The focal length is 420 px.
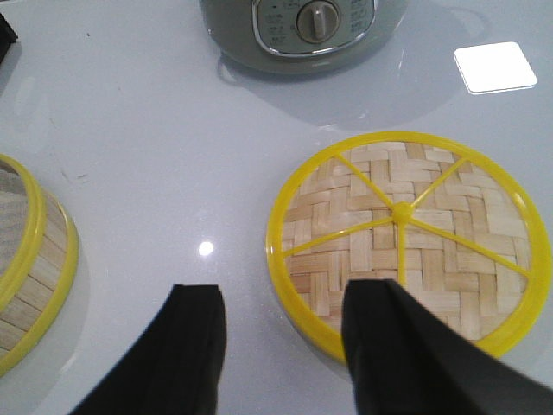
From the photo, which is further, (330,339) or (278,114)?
(278,114)

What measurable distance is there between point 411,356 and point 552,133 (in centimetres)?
41.3

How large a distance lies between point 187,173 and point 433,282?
257 mm

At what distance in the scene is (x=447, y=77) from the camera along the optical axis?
466mm

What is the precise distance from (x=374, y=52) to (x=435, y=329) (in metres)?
0.475

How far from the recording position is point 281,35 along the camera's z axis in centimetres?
42.2

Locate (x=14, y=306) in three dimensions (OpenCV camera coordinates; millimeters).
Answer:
(-196, 82, 324)

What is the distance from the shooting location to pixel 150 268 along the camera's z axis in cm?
38.0

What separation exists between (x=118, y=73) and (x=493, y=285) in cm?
48.3

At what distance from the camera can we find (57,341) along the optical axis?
353mm

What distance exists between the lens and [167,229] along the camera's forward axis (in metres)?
0.401

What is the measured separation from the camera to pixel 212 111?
48.6 cm

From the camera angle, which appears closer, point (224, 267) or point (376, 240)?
point (376, 240)

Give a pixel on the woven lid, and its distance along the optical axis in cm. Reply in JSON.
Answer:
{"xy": [406, 233], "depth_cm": 32.2}

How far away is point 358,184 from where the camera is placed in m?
0.360

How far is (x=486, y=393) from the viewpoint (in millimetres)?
65

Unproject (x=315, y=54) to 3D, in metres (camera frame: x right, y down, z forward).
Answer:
(0.043, -0.146, 0.436)

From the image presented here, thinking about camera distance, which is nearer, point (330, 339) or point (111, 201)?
point (330, 339)
